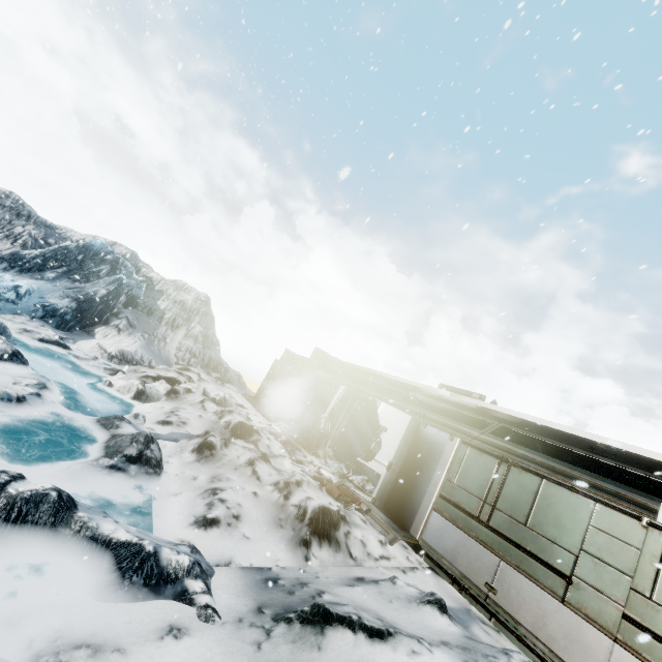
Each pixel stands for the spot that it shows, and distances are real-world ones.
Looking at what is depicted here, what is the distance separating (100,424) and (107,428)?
210 millimetres

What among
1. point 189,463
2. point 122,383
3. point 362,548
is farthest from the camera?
point 122,383

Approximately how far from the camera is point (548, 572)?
5852mm

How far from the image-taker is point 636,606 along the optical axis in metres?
4.91

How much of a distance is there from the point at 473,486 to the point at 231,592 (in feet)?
18.2

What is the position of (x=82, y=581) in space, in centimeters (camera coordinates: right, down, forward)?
(-302, 305, 402)

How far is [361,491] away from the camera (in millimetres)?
9688

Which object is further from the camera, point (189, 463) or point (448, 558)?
point (189, 463)

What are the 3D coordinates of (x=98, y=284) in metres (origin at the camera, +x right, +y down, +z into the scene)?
(-13.04, -2.59, 18.59)

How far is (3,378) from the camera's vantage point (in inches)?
311

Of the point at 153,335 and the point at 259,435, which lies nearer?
the point at 259,435

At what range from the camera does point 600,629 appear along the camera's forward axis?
5066 mm

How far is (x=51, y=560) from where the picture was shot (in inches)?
160

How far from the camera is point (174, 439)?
30.5 feet

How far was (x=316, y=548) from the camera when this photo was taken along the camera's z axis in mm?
6324

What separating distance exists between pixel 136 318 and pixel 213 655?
19.6 meters

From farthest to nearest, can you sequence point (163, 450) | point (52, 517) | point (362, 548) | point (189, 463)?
point (163, 450) → point (189, 463) → point (362, 548) → point (52, 517)

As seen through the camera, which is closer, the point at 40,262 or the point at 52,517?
the point at 52,517

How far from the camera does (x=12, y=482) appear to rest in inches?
174

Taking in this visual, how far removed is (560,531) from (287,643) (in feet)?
17.0

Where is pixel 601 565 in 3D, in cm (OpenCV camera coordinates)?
(441, 382, 540)

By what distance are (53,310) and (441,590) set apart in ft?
61.6

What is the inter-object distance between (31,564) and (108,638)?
1457 mm
